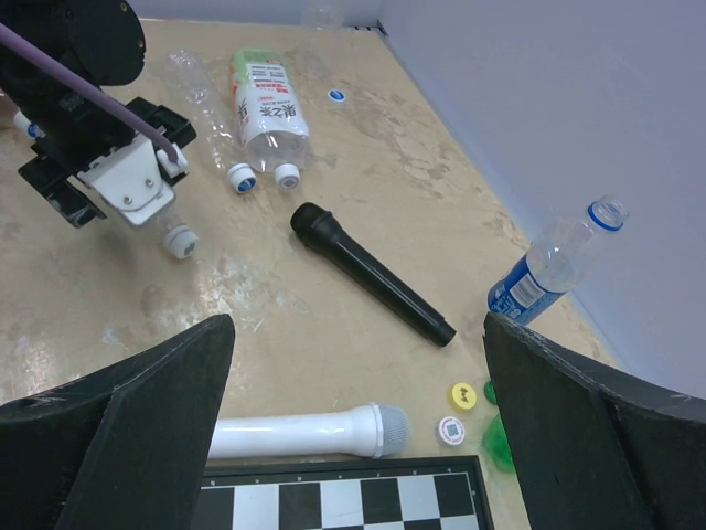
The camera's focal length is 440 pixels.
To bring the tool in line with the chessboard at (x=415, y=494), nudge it right.
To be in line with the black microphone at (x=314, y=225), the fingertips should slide 5.2 cm to the left.
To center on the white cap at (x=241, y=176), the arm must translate left.
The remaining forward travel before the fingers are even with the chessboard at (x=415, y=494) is 1.3 cm.
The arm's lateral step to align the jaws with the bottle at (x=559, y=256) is 18.0 cm to the right.
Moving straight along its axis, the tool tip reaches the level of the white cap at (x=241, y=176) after 34.1 cm.
